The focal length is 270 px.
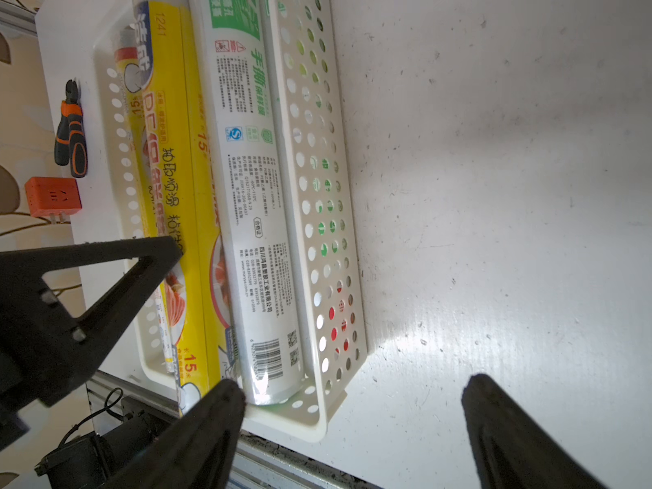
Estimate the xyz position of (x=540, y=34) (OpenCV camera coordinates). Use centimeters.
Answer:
(13.0, -11.9, 15.6)

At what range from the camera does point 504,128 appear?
6.75 inches

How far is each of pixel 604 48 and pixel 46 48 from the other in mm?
811

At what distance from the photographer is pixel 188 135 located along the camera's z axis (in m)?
0.191

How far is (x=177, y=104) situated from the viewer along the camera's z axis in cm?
18.8

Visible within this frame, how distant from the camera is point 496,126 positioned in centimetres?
17.4

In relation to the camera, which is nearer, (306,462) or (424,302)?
(424,302)

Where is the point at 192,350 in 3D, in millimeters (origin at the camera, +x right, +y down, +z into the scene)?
(-92, 69, 198)

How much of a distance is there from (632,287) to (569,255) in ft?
0.111

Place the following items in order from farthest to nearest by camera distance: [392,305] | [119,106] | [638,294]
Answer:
[119,106]
[392,305]
[638,294]

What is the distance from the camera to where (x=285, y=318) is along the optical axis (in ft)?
0.661

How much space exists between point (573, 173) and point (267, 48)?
222 millimetres

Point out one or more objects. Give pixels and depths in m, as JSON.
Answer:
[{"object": "bare white table", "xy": [544, 212], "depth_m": 0.165}]

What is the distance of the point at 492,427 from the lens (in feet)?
0.248

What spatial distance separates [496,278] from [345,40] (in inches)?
8.27

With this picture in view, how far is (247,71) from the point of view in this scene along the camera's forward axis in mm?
184

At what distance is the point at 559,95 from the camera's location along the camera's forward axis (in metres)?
0.154
